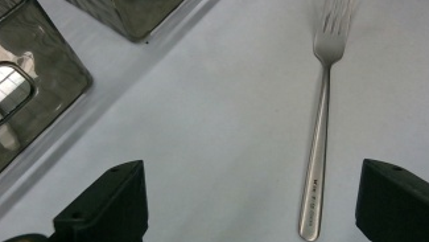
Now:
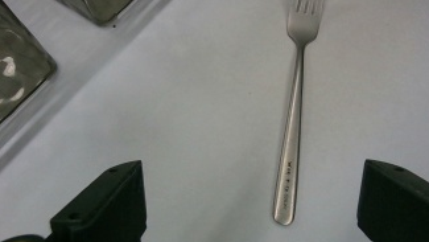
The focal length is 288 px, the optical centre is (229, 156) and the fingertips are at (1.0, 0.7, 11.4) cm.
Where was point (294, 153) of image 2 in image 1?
[319, 171]
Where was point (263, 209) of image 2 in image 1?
[288, 224]
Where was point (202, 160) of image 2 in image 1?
[230, 175]
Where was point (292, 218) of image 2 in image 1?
[317, 235]
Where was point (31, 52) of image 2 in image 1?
[72, 68]
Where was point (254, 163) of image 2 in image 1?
[279, 179]
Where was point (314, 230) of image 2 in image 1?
out of view
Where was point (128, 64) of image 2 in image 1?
[160, 79]
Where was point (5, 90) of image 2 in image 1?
[47, 103]
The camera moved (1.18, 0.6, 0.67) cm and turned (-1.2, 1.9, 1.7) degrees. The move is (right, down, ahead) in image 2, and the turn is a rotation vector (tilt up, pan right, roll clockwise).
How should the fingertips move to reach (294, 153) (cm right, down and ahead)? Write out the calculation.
Same point in image 1: (319, 171)
Lens distortion: small
With the camera's turn undone = (319, 171) rotated by (1.2, -1.9, -1.7) degrees = (309, 162)
Disparity in x = 309 - 294 = 15 px
Pixels from centre = 309 - 229 = 80 px
Depth = (focal length * move right - pixels from centre * move ahead) / disparity = (288 * 1.18 - 80 * 0.67) / 15 = (339.84 - 53.6) / 15 = 286.24 / 15 = 19.1 cm
Right of the camera = (x - centre x) * depth / focal length = (294 - 229) * 19.1 / 288 = 4.3 cm
Down from the camera = (y - centre y) * depth / focal length = (153 - 156) * 19.1 / 288 = -0.2 cm
Offset = (right, down, depth) - fingertips = (4.3, -0.2, 19.1) - (1.0, 0.7, 11.4) = (3.3, -0.9, 7.7) cm
Between the fingers? no
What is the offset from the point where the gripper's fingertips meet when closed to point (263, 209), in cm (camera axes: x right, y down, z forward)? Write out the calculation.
Same point in image 1: (288, 224)
Lens distortion: small
With the camera's turn undone = (288, 224) rotated by (1.2, -1.9, -1.7) degrees = (280, 216)
Disparity in x = 280 - 263 = 17 px
Pixels from centre = 280 - 229 = 51 px
Depth = (focal length * move right - pixels from centre * move ahead) / disparity = (288 * 1.18 - 51 * 0.67) / 17 = (339.84 - 34.17) / 17 = 305.67 / 17 = 18.0 cm
Right of the camera = (x - centre x) * depth / focal length = (263 - 229) * 18.0 / 288 = 2.1 cm
Down from the camera = (y - centre y) * depth / focal length = (209 - 156) * 18.0 / 288 = 3.3 cm
Offset = (right, down, depth) - fingertips = (2.1, 3.3, 18.0) - (1.0, 0.7, 11.4) = (1.1, 2.6, 6.6) cm
Between the fingers? no
